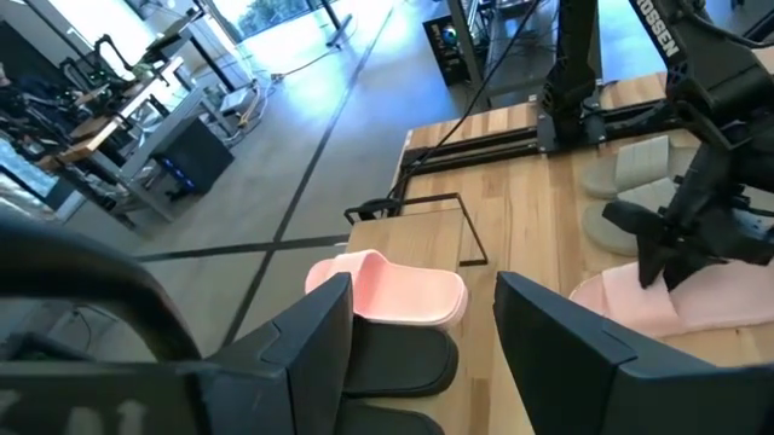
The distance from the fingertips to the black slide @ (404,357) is 0.36 meters.
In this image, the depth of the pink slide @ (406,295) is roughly 0.51 meters.
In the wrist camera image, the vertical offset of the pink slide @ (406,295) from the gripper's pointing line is 0.21 meters down.
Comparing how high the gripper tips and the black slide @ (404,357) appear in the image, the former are higher.
